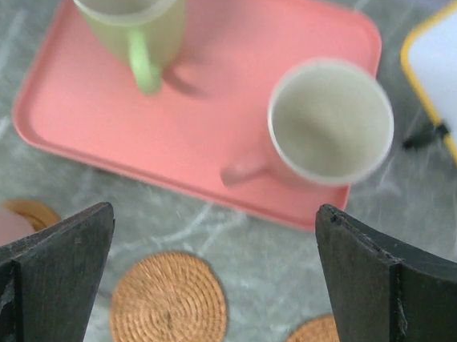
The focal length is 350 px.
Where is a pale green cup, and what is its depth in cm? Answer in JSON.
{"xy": [149, 18], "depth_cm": 22.9}
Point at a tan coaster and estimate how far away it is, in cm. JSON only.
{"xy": [167, 305], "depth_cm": 28.9}
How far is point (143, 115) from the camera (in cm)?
32.2
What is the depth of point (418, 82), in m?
0.311
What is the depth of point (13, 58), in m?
0.329
